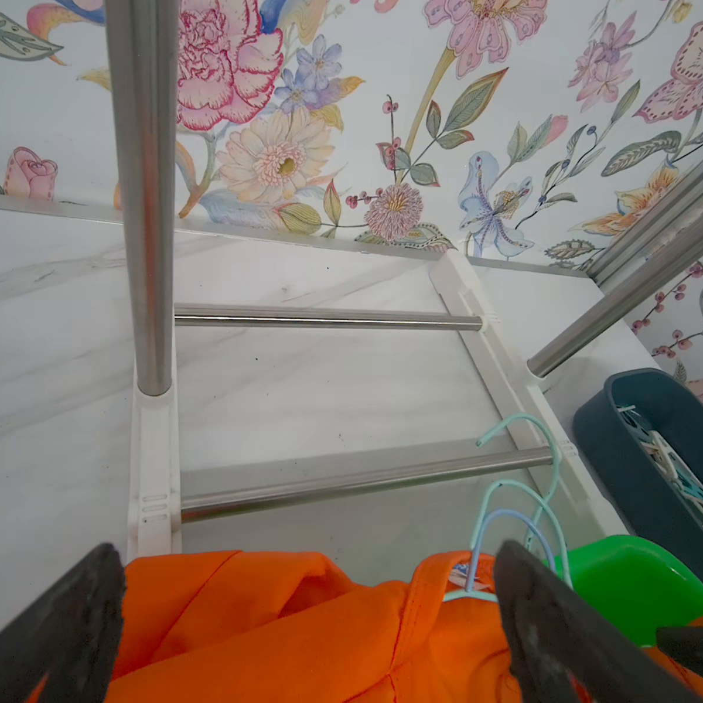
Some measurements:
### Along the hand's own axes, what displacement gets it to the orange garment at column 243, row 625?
left 0.029 m, down 0.088 m, forward 0.036 m

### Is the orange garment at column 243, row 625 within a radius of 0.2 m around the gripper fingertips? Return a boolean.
true

